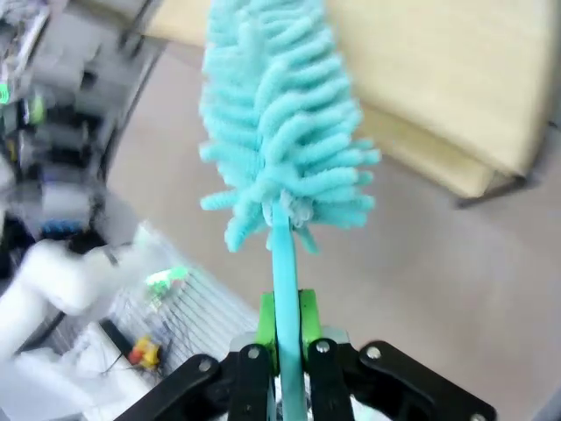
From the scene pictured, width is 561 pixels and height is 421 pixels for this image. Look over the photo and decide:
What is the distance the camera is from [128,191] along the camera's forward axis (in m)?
0.76

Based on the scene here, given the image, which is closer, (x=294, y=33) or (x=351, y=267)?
(x=294, y=33)

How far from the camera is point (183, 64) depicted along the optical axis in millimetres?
661

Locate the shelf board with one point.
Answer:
(456, 78)

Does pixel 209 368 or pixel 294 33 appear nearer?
pixel 209 368

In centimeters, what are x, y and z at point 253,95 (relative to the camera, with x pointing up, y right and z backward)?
(5.5, -0.9, -13.3)

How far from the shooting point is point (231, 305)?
762mm

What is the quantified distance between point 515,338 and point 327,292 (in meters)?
0.37

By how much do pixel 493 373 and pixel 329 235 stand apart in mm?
408

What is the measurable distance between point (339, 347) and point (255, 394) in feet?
0.11

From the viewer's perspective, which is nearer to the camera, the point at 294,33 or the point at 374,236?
the point at 294,33

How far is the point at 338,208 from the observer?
0.464ft

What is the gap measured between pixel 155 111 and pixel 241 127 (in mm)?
668

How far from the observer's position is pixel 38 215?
167.6 centimetres

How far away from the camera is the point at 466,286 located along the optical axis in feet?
1.51

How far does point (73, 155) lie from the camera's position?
1791 millimetres

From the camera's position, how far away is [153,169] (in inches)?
28.03

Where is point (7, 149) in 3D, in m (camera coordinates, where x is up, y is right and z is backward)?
(0.452, -1.705, -1.481)
